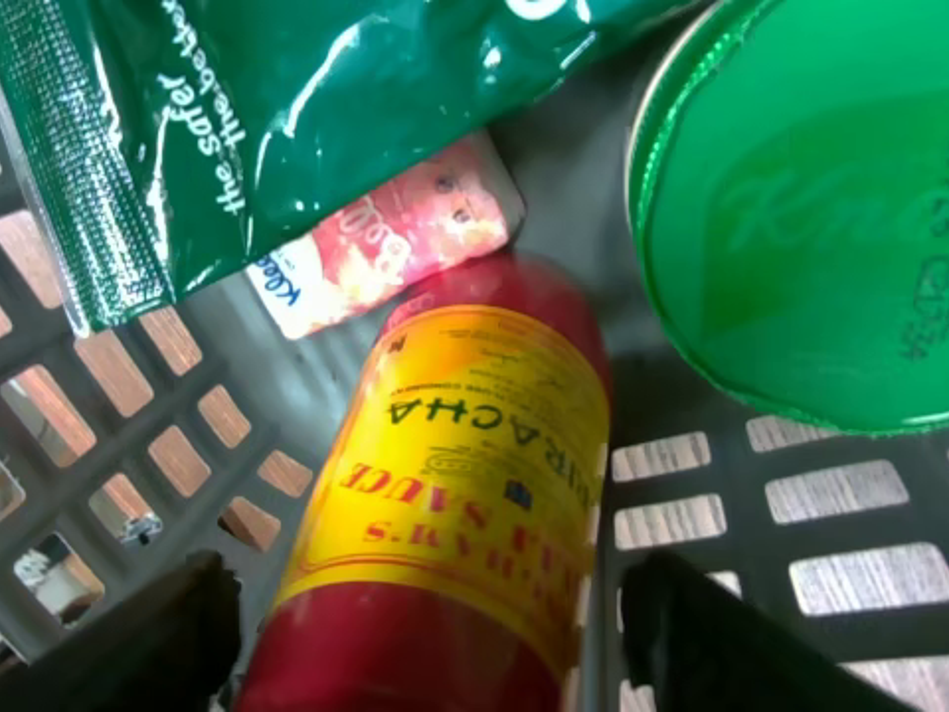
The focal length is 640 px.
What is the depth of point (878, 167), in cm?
7.8
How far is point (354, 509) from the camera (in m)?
0.097
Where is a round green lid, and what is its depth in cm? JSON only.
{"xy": [849, 151], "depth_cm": 7.8}
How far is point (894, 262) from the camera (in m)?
0.082
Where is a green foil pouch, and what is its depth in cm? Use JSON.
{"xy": [208, 117], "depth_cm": 11.7}
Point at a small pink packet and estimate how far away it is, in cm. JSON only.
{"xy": [441, 216], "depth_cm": 15.4}
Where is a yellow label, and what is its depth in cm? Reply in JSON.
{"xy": [459, 487], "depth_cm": 9.6}
